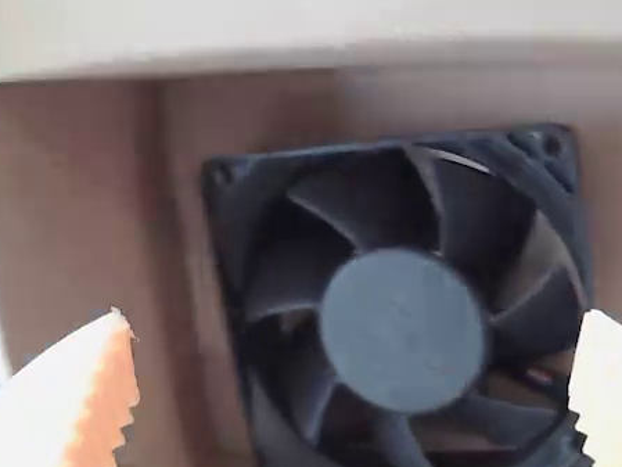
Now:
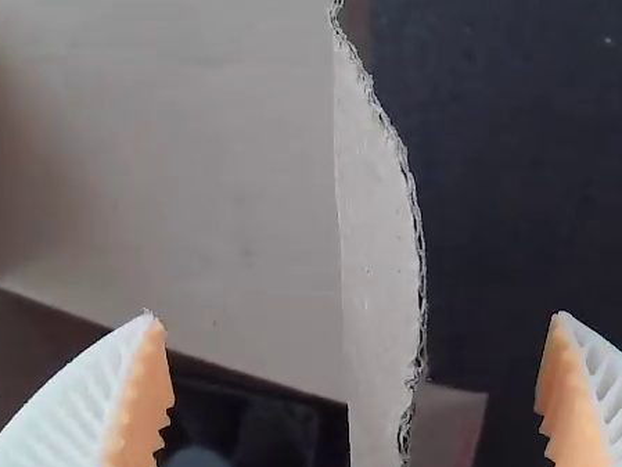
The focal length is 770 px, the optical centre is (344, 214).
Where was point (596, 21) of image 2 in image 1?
out of view
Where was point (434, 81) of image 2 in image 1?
out of view
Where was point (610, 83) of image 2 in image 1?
out of view
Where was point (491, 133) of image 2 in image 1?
out of view
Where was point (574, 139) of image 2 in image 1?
out of view
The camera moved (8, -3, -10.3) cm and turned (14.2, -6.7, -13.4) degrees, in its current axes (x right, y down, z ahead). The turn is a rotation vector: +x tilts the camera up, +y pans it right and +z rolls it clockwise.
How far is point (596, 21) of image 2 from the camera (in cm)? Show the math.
Match in image 1: out of view, so can't triangulate
Depth by eye: about 27.7 cm
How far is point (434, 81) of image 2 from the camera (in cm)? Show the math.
Match in image 1: out of view, so can't triangulate
Depth by eye: about 30.1 cm
